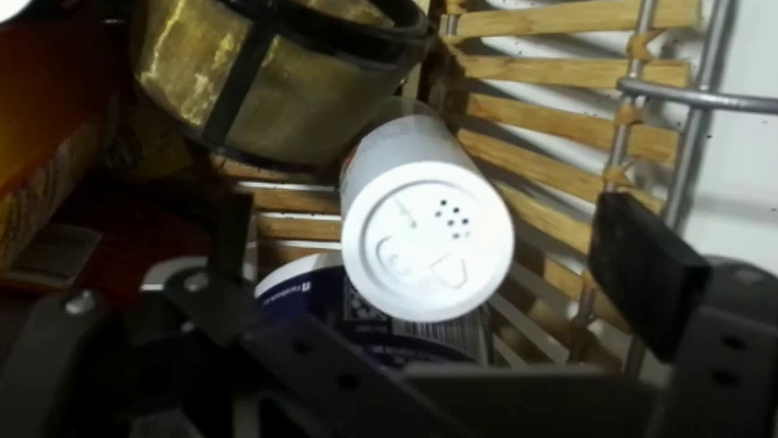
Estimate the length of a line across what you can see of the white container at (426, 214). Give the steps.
Real size: about 3.9 cm
Edge pixels: (347, 271), (477, 171)
Apparent size = sqrt((477 - 347)^2 + (271 - 171)^2) = 164 px
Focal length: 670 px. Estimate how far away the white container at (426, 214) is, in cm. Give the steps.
Depth = focal length * real size / apparent size = 670 * 3.9 / 164 = 15.9 cm
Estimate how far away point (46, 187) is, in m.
0.176
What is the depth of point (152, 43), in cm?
18.6
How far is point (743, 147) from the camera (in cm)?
27.0
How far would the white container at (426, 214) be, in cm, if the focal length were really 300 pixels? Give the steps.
Depth = focal length * real size / apparent size = 300 * 3.9 / 164 = 7.1 cm
